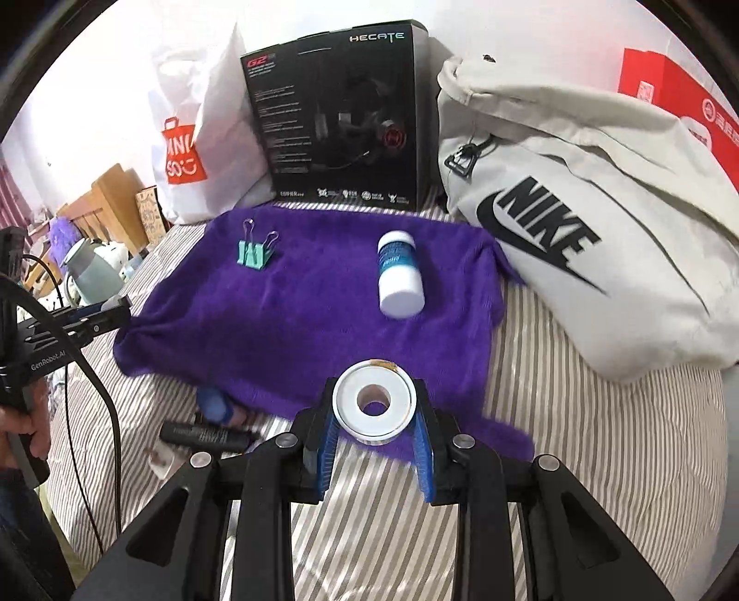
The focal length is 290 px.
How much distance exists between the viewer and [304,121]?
0.899ft

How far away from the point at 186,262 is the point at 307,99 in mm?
237

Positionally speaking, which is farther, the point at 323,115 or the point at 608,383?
the point at 323,115

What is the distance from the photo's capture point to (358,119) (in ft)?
0.847

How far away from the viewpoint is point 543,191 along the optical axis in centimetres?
17.9

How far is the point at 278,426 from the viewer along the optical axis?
195 millimetres

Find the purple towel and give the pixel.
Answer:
(300, 315)

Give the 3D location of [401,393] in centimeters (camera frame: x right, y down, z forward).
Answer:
(0.9, 2.9, 10.1)

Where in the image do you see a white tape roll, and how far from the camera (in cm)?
(374, 400), 10.8 cm

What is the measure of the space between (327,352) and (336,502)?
117mm

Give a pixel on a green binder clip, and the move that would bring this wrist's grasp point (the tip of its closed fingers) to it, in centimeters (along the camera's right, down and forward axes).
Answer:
[255, 254], offset (-13.3, -10.2, 16.1)

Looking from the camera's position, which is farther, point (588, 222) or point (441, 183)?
point (441, 183)

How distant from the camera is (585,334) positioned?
183 millimetres

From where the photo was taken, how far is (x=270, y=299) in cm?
26.5

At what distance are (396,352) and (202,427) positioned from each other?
16.5cm

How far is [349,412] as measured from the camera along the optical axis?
0.316 feet

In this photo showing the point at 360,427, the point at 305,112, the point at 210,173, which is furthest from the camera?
the point at 210,173

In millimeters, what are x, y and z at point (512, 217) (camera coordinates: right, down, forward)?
(116, -82, 212)

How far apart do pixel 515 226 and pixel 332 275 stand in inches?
6.96

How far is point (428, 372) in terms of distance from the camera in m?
0.207
